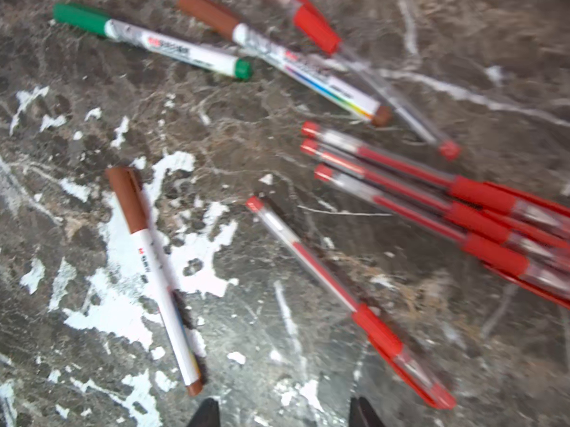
does the gripper's pointing line pass within 4 cm of the brown-capped marker at 149,266
=> no
How far does the single red pen at 347,300 sit to either side of the jaws? Measure in centimetres. Digits only. Positive means right.
=> +3.8
Along the approach vector, what's the offset from the TCP to the single red pen at 347,300? Measure in centimetres. Digits only.
=> 7.4
